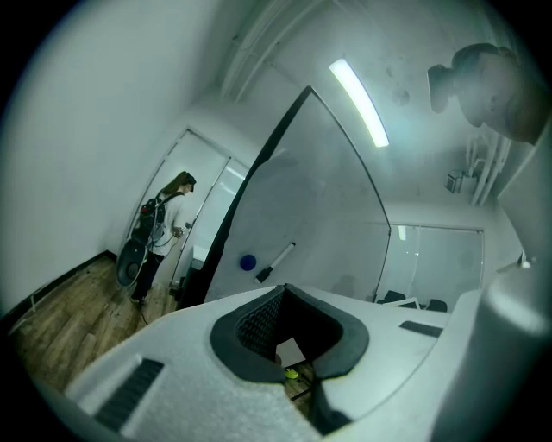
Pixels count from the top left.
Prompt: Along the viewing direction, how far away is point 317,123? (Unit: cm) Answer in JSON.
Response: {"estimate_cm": 33.3}

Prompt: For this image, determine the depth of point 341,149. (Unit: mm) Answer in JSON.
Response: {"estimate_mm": 409}

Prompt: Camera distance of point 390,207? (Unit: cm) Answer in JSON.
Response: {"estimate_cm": 229.6}

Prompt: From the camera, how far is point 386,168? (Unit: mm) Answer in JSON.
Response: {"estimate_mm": 2048}

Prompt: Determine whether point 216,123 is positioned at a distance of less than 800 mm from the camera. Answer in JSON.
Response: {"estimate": false}

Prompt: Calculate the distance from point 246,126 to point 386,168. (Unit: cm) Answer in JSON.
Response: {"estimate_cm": 292.2}

